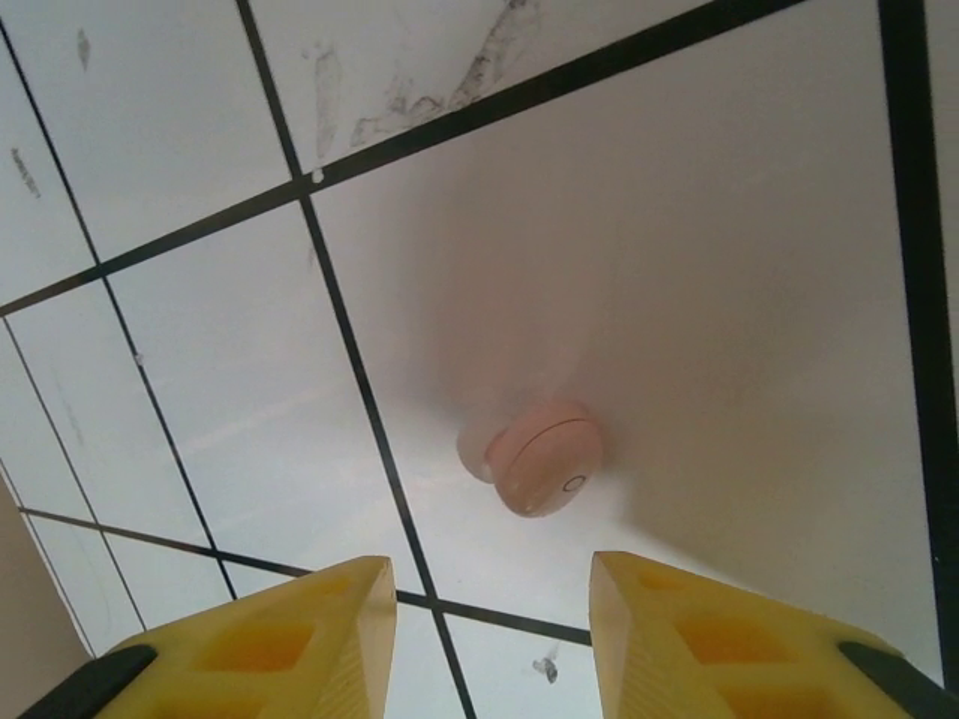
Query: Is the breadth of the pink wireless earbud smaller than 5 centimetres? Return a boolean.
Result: true
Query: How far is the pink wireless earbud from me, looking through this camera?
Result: 9.7 centimetres
